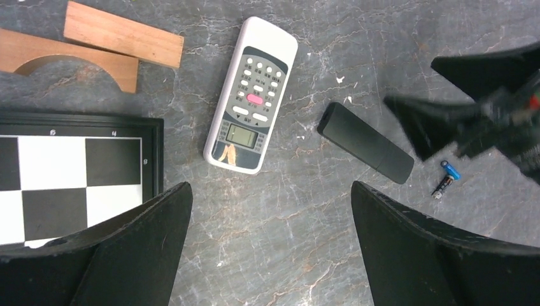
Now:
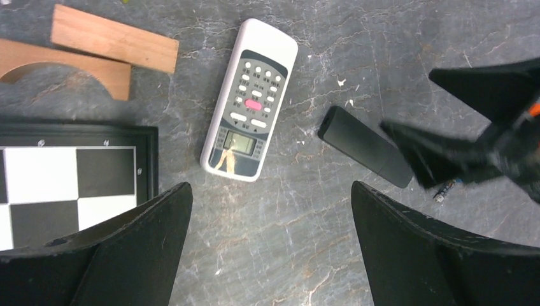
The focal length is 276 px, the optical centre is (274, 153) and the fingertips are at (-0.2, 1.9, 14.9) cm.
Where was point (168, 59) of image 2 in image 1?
[173, 54]
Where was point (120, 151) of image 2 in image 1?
[127, 141]
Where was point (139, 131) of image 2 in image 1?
[145, 123]
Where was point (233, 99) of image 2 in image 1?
[235, 94]
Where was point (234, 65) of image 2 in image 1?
[236, 61]
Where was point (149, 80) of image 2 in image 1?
[155, 74]
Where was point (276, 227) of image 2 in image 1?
[277, 220]
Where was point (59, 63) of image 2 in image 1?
[71, 56]
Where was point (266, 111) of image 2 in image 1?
[267, 106]
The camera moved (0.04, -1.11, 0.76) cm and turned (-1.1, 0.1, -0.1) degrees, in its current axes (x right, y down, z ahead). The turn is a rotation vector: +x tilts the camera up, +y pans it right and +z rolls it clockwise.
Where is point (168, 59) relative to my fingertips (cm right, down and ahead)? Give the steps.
Match in image 1: (173, 54)
Lens distortion: small
With the camera's turn undone = (173, 54) rotated by (1.1, -0.1, 0.1) degrees = (172, 48)
Shift in y = 48 - 59 = -11 px
Pixels from centre = 48 - 153 = -105 px
Depth = (focal length * move down - pixels from centre * move ahead) / shift = (276 * (-1.11) - (-105) * 0.76) / (-11) = (-306.36 - (-79.8)) / (-11) = -226.56 / (-11) = 20.6 cm
Right of the camera = (x - centre x) * depth / focal length = (168 - 274) * 20.6 / 276 = -7.9 cm
Down from the camera = (y - centre y) * depth / focal length = (59 - 153) * 20.6 / 276 = -7.0 cm
From the fingertips = (right, down, depth) - fingertips = (-7.9, -7.0, 20.6) - (-0.2, 1.9, 14.9) = (-7.7, -8.9, 5.7) cm
Between the fingers? no
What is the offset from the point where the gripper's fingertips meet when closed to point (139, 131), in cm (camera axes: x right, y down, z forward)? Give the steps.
Match in image 1: (145, 123)
Lens distortion: small
With the camera's turn undone = (145, 123) rotated by (1.1, -0.1, 0.1) degrees = (144, 117)
Shift in y = 117 - 131 = -14 px
Pixels from centre = 117 - 153 = -36 px
Depth = (focal length * move down - pixels from centre * move ahead) / shift = (276 * (-1.11) - (-36) * 0.76) / (-14) = (-306.36 - (-27.36)) / (-14) = -279 / (-14) = 19.9 cm
Right of the camera = (x - centre x) * depth / focal length = (139 - 274) * 19.9 / 276 = -9.7 cm
Down from the camera = (y - centre y) * depth / focal length = (131 - 153) * 19.9 / 276 = -1.6 cm
From the fingertips = (right, down, depth) - fingertips = (-9.7, -1.6, 19.9) - (-0.2, 1.9, 14.9) = (-9.5, -3.5, 5.0) cm
Between the fingers? no
